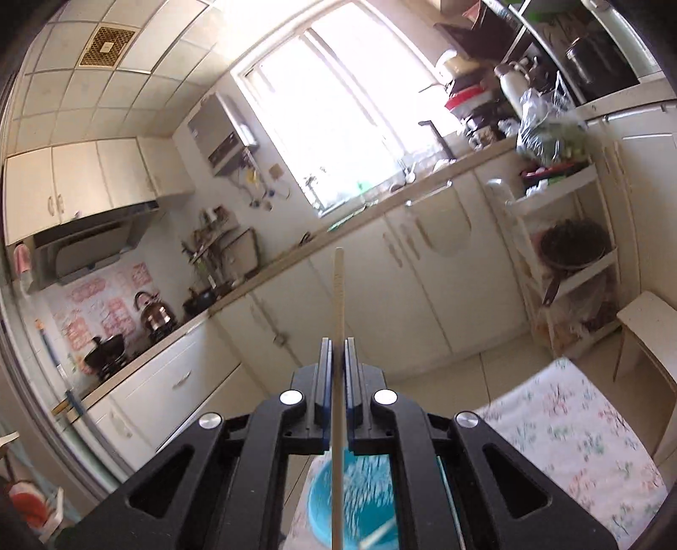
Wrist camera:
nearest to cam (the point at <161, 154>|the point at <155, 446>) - The point at <155, 446>.
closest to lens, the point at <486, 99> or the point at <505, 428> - The point at <505, 428>.
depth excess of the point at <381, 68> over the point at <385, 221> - 25.4 centimetres.
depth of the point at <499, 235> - 80.6 centimetres.
